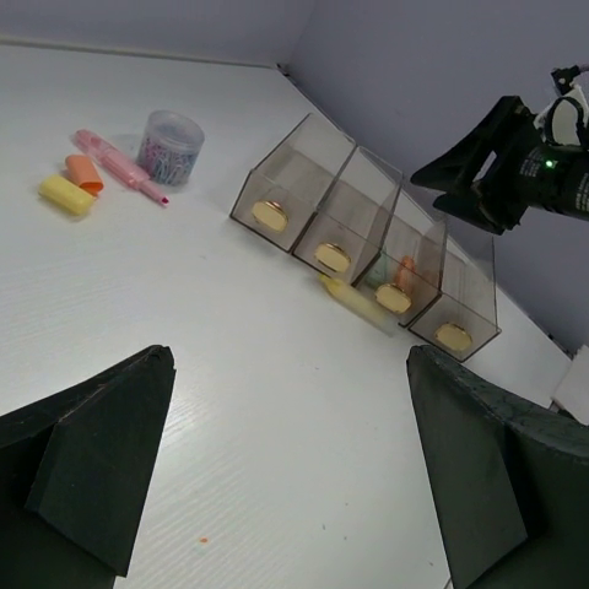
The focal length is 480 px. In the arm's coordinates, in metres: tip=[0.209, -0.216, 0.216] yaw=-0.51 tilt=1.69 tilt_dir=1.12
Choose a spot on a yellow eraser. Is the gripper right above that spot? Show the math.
Yellow eraser: pixel (60, 190)
Going straight down, the gripper lands at: (139, 561)
Offset right in the image ≈ -0.141 m
Offset up in the image ≈ 0.266 m
Image right, in the arm's axes = (cos(yaw), sin(yaw)) = (cos(-0.51), sin(-0.51)) = (0.873, -0.488)
Image up, in the arm's axes = (-sin(yaw), cos(yaw)) = (0.488, 0.873)
Move = offset right × image right + offset up × image up = -0.141 × (0.873, -0.488) + 0.266 × (0.488, 0.873) = (0.007, 0.301) m
Target = tip + move = (0.209, -0.216) + (0.007, 0.301) = (0.216, 0.085) m
Distance to move = √(0.007² + 0.301²) = 0.301 m
Lined up (within 0.02 m)? 0.301 ≥ 0.02, so no
